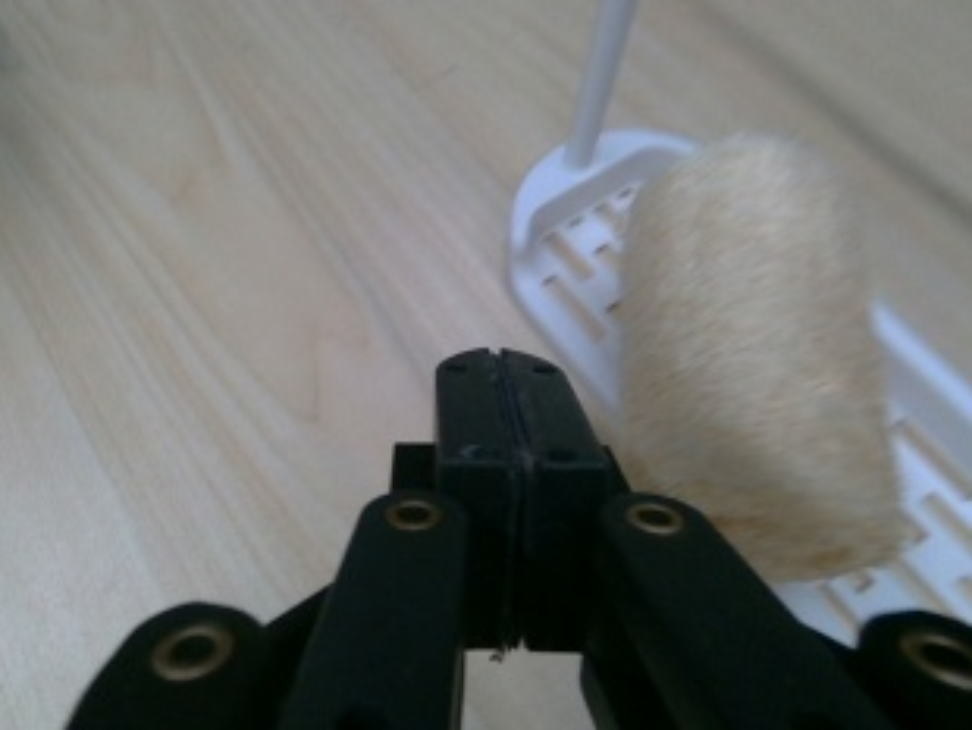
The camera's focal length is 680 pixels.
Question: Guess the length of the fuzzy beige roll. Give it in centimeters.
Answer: 8.6

